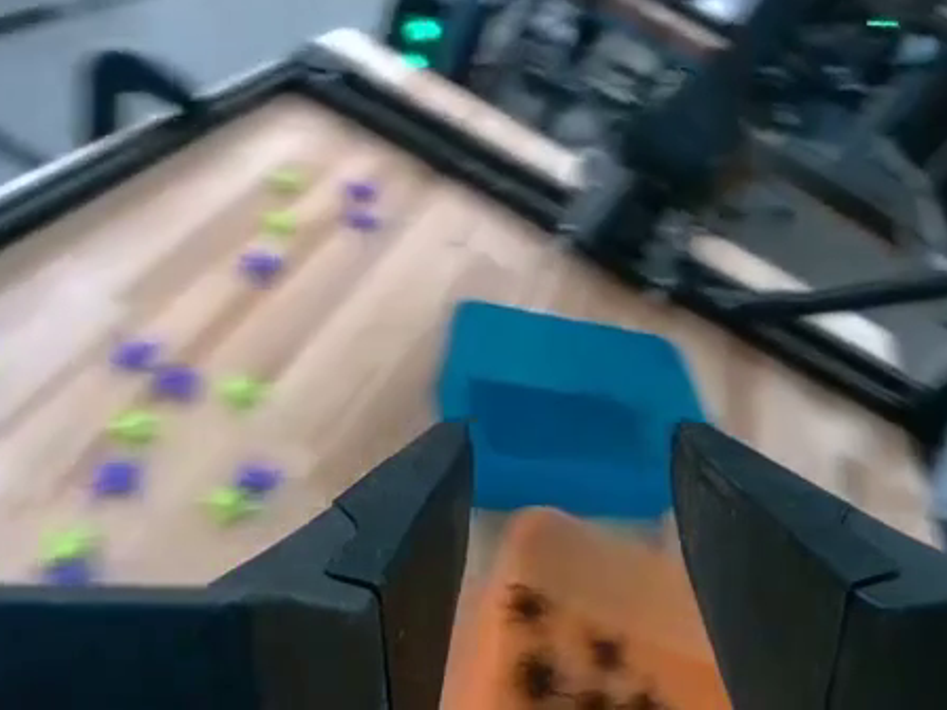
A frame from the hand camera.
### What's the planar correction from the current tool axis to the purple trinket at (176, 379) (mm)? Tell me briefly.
It's 215 mm to the left and 110 mm down.

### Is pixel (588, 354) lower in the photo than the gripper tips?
No.

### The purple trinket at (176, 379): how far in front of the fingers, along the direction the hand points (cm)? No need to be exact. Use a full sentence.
To be level with the purple trinket at (176, 379), the gripper must still advance 28 cm.

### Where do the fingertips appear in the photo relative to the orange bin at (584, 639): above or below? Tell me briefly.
The fingertips appear above the orange bin at (584, 639) in the photo.

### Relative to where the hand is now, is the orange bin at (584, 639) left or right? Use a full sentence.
To center on the orange bin at (584, 639), the arm must translate right.

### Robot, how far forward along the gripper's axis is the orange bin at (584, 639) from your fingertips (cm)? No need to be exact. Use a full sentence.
Moving straight along its axis, the tool tip reaches the level of the orange bin at (584, 639) after 22 cm.

